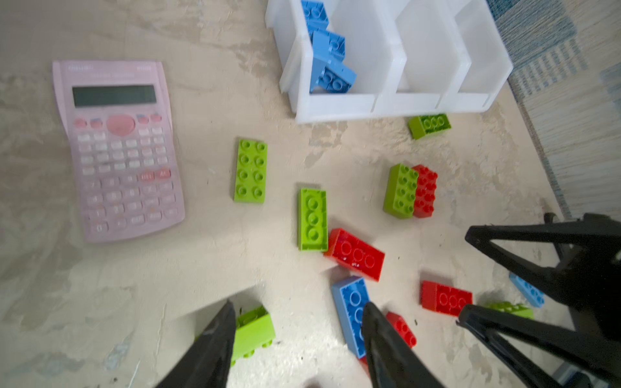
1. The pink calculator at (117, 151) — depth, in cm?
About 19 centimetres
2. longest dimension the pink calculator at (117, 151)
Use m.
About 0.15 metres
